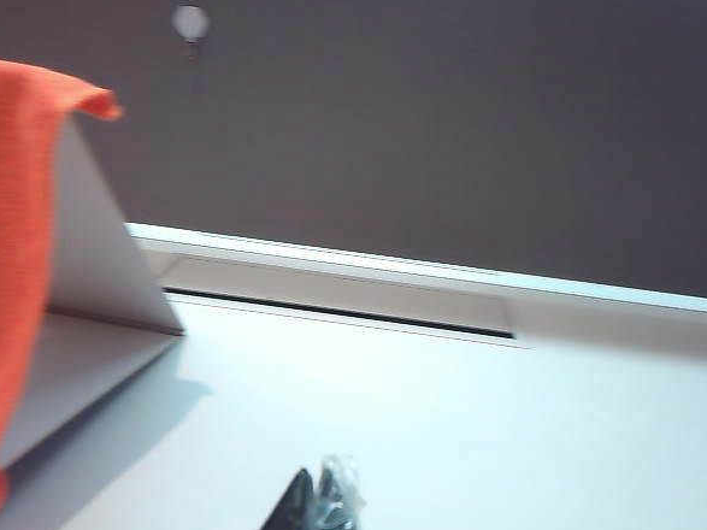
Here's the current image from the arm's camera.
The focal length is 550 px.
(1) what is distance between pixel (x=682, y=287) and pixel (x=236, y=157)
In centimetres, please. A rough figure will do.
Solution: About 54 centimetres
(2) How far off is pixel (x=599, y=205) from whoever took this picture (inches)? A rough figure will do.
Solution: About 24 inches
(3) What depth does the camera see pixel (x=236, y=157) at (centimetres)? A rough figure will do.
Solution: About 62 centimetres
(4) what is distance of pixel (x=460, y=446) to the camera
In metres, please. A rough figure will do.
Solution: About 0.38 metres
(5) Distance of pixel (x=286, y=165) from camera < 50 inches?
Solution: Yes
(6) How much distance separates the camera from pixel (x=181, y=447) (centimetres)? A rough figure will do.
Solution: About 35 centimetres
